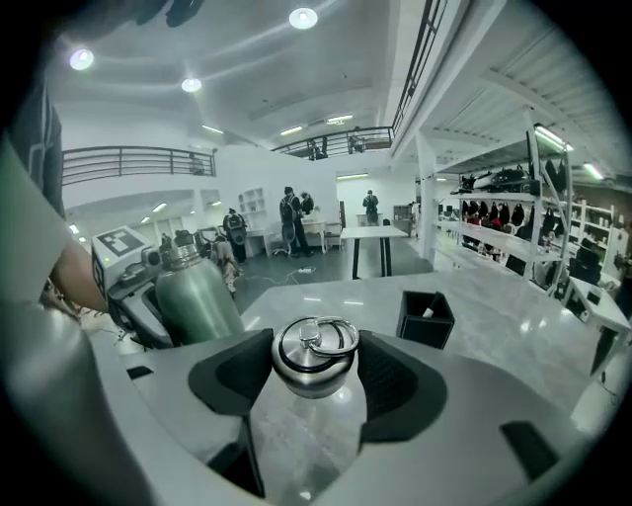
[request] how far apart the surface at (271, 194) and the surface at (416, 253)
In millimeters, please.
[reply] 3971 mm
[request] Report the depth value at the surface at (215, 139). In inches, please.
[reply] 180.9 in
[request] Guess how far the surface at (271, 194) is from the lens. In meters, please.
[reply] 3.885 m
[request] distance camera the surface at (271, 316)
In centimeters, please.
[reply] 45.1 cm
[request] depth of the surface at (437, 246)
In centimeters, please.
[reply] 217.8 cm
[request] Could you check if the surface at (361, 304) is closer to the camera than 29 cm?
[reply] no
